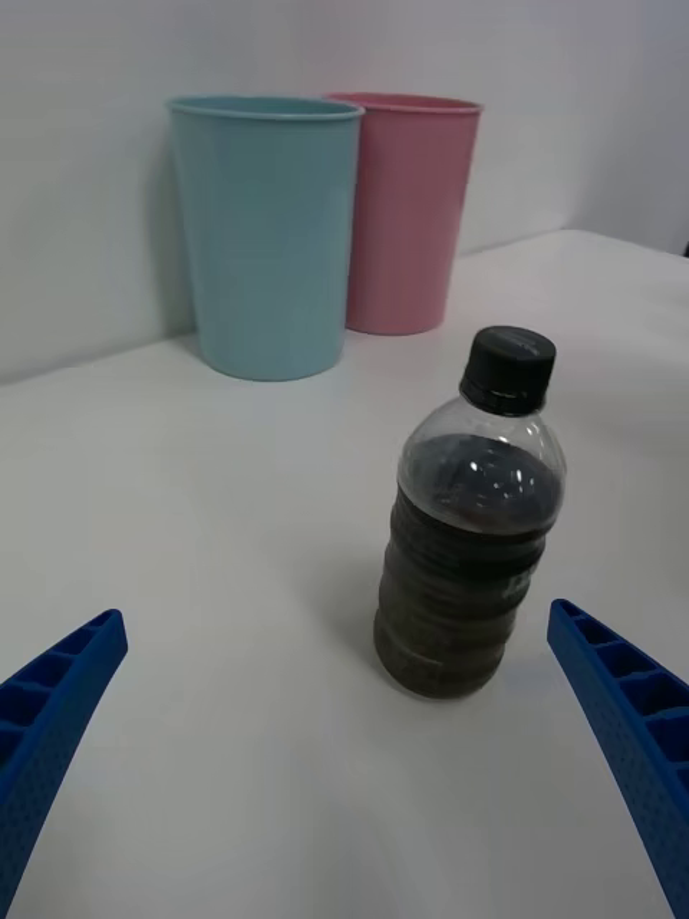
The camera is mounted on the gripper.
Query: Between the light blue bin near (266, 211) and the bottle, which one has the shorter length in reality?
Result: the bottle
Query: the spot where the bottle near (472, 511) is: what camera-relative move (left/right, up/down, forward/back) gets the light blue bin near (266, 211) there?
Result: 0.11 m to the right, 0.22 m down, 0.24 m back
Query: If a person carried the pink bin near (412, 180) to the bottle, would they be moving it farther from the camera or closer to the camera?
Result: closer
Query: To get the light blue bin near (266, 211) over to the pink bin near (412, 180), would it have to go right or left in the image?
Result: right
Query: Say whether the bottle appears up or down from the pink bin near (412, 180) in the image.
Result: down
